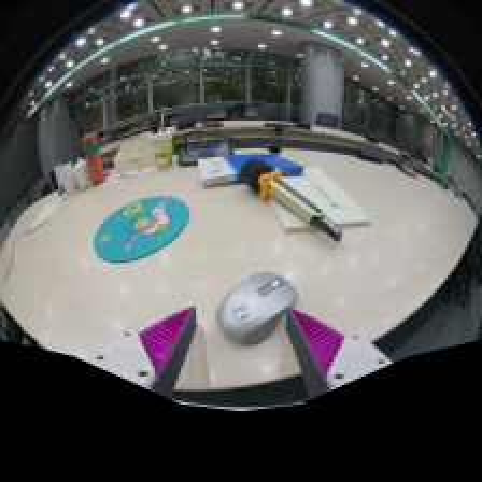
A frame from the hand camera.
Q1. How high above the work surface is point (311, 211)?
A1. 3.9 centimetres

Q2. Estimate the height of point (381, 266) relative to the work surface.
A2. 0.0 centimetres

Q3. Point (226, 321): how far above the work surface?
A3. 2.5 centimetres

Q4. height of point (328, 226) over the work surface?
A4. 3.1 centimetres

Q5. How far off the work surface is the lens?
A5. 20.2 centimetres

